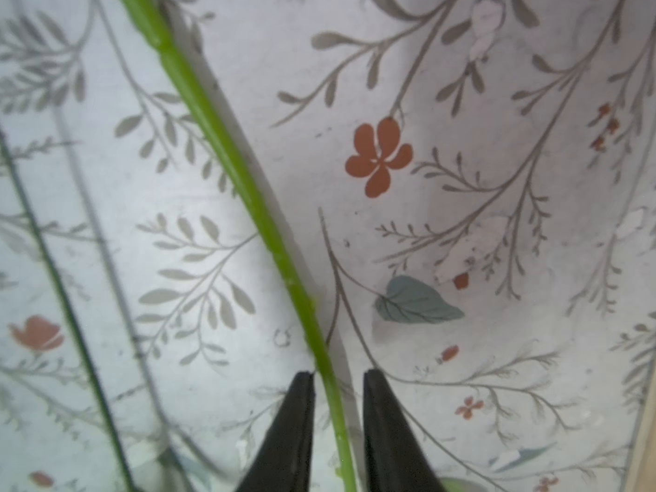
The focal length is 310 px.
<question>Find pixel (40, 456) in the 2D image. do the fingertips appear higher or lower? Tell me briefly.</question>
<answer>The fingertips are higher in the 2D image.</answer>
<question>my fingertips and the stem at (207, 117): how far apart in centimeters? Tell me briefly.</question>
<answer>About 8.1 cm.</answer>
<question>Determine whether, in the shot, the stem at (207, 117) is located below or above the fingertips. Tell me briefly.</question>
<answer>The stem at (207, 117) appears above the fingertips in the shot.</answer>
